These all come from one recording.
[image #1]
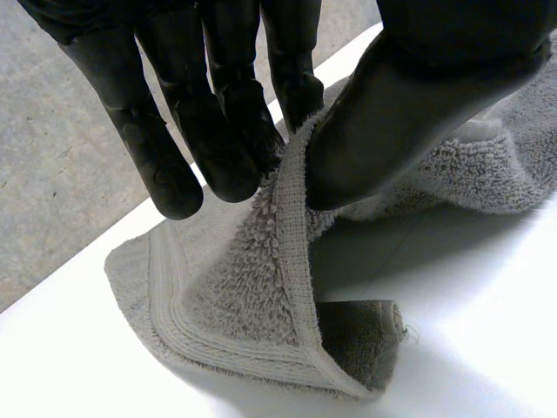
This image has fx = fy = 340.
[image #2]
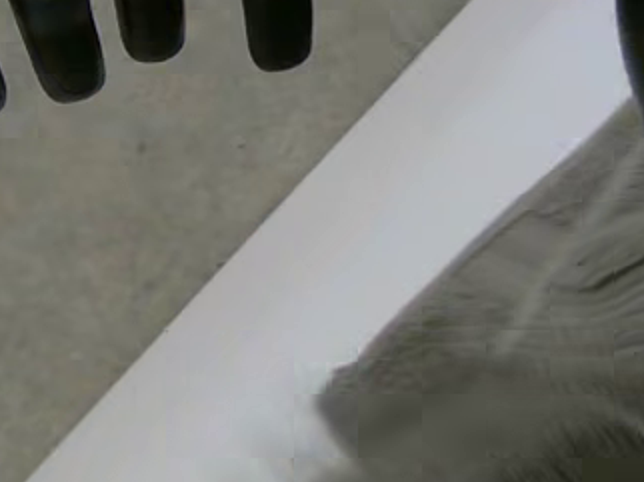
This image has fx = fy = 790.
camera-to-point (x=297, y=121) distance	59 centimetres.
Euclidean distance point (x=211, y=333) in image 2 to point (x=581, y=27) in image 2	28 centimetres.
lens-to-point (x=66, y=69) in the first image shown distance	55 centimetres.
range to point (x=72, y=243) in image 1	58 centimetres.
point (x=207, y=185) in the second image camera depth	57 centimetres.
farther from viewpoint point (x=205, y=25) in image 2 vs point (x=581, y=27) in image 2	Point (x=205, y=25) in image 2.
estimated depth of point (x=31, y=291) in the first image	55 centimetres.
